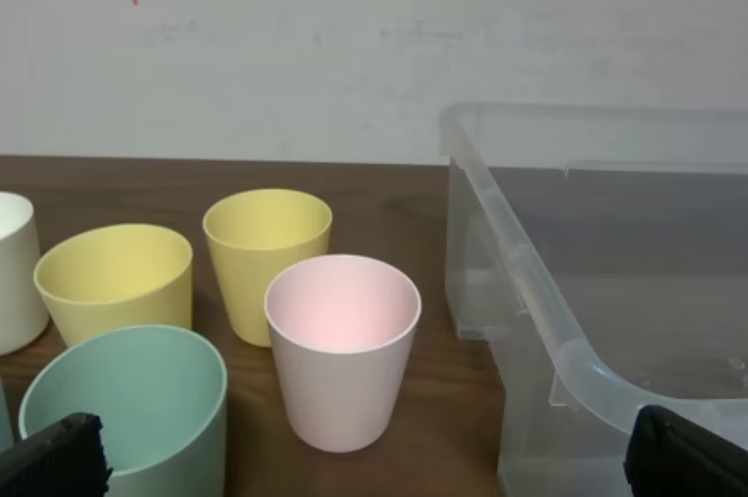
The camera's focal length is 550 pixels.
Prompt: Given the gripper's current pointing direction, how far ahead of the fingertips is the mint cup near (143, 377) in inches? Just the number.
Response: 5.1

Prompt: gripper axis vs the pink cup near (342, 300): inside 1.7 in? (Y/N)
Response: N

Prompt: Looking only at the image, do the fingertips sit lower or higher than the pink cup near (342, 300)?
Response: lower

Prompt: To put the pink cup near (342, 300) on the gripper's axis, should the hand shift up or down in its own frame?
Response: down

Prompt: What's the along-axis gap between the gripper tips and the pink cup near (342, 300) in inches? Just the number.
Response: 7.5

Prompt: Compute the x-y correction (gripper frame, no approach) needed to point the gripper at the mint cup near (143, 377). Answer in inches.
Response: left 3.8; down 3.7

